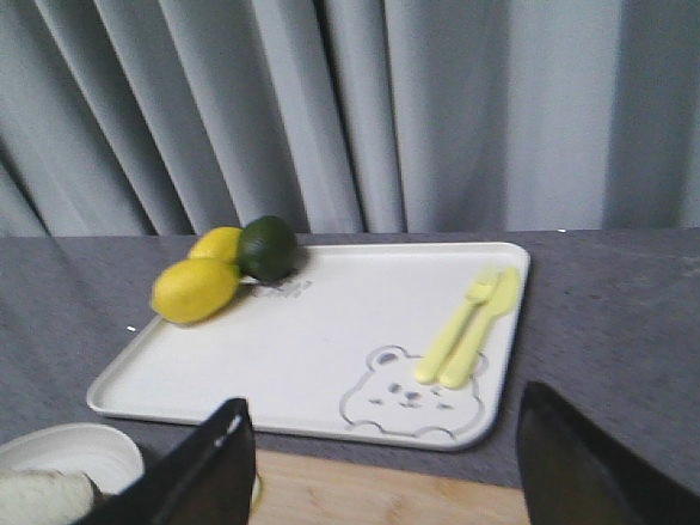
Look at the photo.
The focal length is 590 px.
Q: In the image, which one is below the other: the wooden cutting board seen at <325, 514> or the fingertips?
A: The wooden cutting board seen at <325, 514>
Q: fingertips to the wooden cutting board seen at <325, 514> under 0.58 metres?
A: Yes
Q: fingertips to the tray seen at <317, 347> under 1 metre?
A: Yes
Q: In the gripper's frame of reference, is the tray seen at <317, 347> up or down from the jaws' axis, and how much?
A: Down: 0.187 metres
